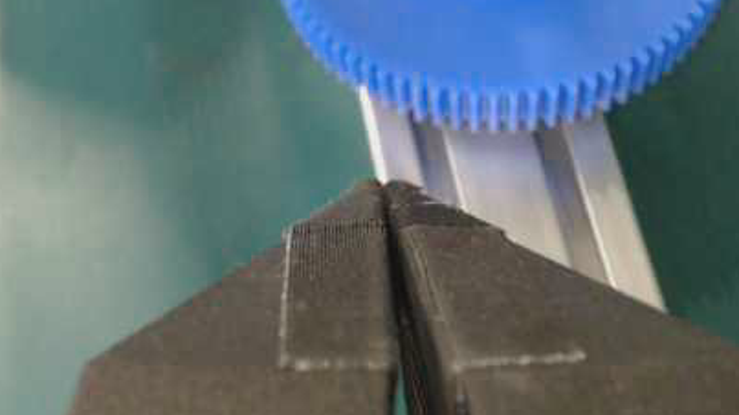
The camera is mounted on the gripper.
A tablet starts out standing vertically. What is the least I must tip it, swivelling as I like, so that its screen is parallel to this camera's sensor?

~62 degrees

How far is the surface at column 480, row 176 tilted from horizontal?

~2 degrees

